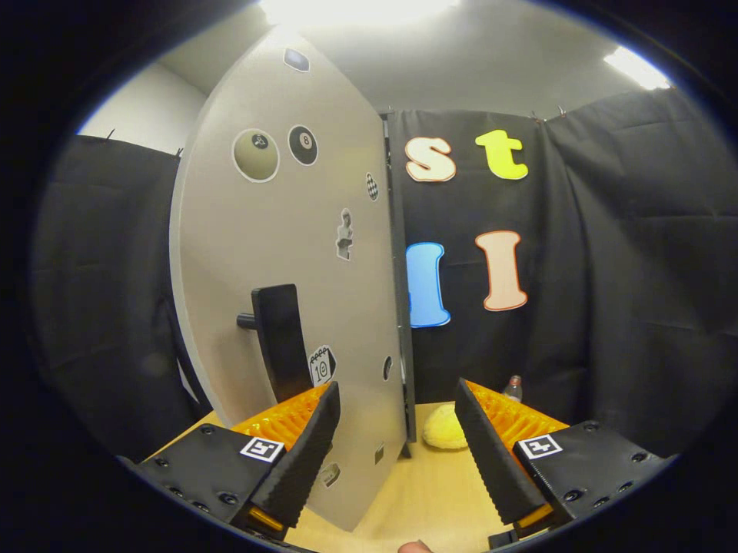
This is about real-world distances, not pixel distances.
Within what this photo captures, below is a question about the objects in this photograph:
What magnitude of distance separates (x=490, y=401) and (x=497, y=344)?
0.714 meters

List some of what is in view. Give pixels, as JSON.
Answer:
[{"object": "person", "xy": [415, 547]}, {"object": "cabinet door", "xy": [287, 291]}]

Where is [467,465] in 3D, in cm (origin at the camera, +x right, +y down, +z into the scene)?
(20.8, 50.1, 38.6)

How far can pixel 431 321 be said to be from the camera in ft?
2.439

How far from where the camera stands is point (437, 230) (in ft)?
2.385

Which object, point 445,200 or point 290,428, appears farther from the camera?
point 445,200

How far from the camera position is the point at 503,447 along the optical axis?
6.4cm

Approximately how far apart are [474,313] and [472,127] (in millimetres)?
738

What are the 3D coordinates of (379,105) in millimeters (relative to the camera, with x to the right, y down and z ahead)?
(11, -788, 786)

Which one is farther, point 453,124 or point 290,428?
point 453,124

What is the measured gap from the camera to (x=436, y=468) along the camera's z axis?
40.1 centimetres

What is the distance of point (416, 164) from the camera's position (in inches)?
28.57

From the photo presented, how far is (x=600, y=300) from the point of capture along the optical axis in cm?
51.8

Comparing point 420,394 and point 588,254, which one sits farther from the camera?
point 420,394

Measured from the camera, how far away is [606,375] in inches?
17.79

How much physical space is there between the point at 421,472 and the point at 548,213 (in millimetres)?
913

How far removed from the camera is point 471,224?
704mm

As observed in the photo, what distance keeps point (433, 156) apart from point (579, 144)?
1.750 ft
